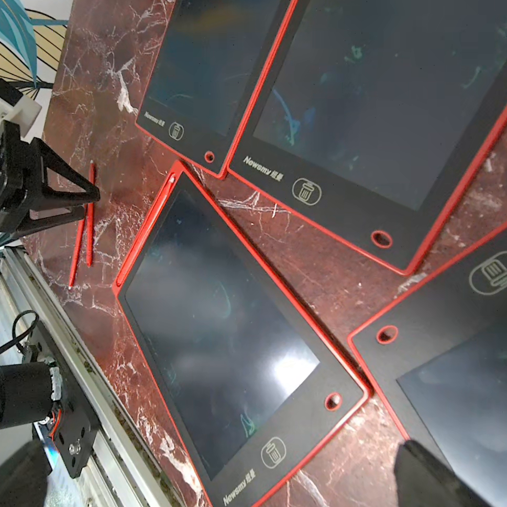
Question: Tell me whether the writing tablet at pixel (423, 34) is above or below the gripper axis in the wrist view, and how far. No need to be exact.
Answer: up 0.10 meters

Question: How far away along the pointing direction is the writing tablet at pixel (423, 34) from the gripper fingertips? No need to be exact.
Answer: roughly 0.14 meters

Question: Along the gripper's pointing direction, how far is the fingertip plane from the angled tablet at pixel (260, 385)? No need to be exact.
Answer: roughly 0.11 meters

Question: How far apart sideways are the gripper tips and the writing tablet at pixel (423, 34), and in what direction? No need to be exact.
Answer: right 0.10 meters

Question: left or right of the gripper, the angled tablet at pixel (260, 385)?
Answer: right

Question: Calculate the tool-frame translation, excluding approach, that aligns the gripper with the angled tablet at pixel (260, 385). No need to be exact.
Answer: right 0.03 meters, down 0.08 meters

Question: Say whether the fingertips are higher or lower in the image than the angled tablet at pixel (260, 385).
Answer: lower

